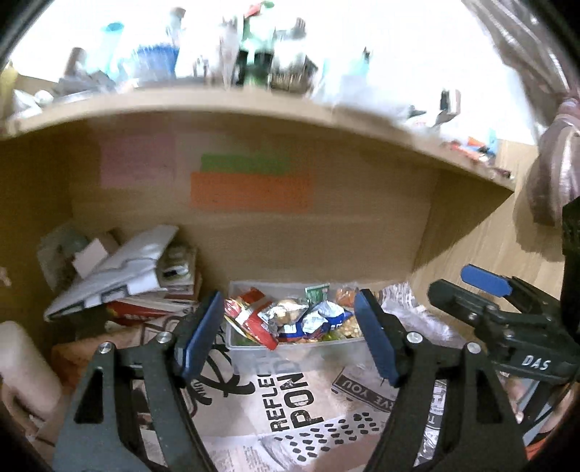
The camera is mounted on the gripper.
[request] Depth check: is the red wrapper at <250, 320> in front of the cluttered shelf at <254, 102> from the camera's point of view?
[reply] No
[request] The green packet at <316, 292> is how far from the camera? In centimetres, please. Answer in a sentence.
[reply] Its depth is about 40.6 cm.
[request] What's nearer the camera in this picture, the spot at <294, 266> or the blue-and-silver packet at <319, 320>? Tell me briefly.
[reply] Looks like the blue-and-silver packet at <319, 320>.
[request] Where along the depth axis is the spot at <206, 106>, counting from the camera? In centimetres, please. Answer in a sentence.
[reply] That's 11.5 cm.
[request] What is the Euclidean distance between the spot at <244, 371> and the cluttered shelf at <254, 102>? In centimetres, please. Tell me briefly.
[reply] Roughly 32.5 cm.
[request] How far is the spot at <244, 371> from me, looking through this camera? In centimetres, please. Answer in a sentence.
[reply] Its depth is about 27.6 cm.
